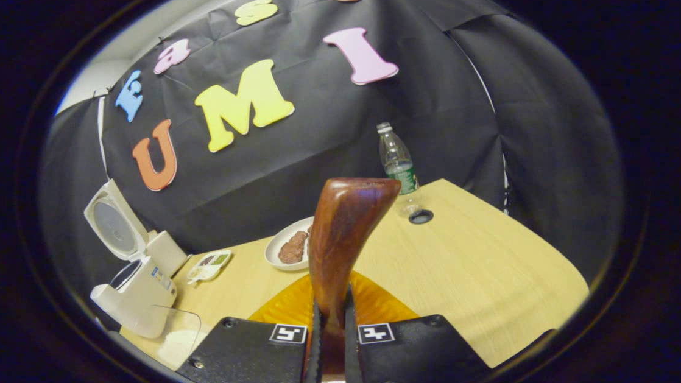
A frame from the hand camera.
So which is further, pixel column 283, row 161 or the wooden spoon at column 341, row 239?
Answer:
pixel column 283, row 161
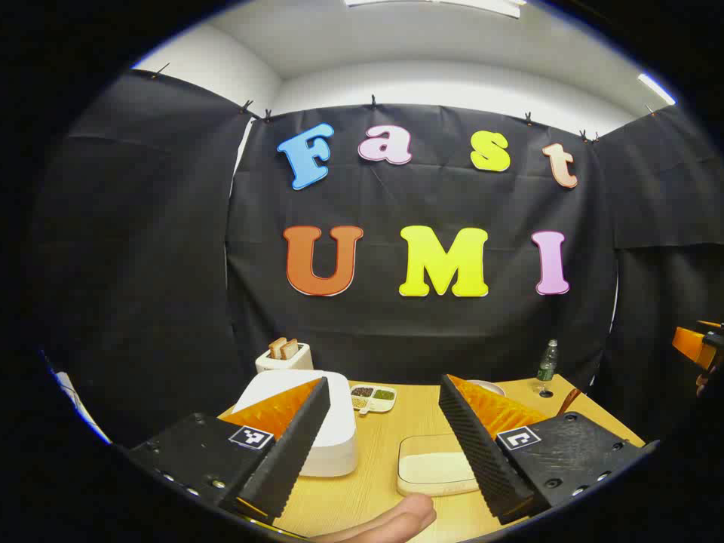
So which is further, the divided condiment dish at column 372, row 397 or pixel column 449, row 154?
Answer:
pixel column 449, row 154
